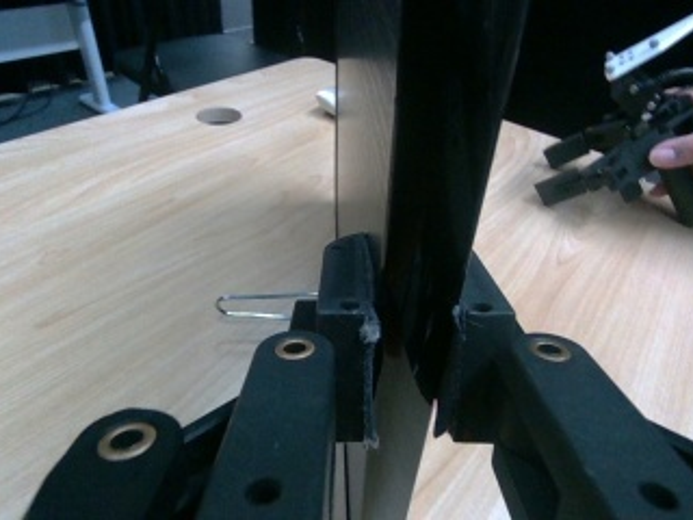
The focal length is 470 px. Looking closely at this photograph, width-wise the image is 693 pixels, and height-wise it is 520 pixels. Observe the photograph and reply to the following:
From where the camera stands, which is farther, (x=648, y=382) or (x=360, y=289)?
(x=648, y=382)

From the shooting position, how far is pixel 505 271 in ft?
1.155

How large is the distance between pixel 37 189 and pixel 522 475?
432 millimetres

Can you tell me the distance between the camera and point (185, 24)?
220.1cm

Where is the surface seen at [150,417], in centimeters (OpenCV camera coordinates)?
(-2.6, 2.1, 6.2)

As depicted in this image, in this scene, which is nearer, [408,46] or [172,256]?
[408,46]

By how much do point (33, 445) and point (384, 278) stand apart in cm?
22.7

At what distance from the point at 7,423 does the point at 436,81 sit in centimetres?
26.6

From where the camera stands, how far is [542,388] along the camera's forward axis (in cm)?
6.4

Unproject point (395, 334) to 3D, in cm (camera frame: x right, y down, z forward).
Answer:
(0.8, 1.3, 8.2)

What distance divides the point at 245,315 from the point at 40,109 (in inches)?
77.74

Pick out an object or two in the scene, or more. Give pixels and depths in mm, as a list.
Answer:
- panda board [421, 163]: 67 mm

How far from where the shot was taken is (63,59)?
1879 mm

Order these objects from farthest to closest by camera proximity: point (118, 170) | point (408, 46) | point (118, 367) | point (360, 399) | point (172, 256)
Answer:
point (118, 170) > point (172, 256) > point (118, 367) > point (360, 399) > point (408, 46)

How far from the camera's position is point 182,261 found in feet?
1.091

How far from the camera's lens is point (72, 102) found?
1866mm

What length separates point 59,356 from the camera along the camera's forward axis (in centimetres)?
26.2

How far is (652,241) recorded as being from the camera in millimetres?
397
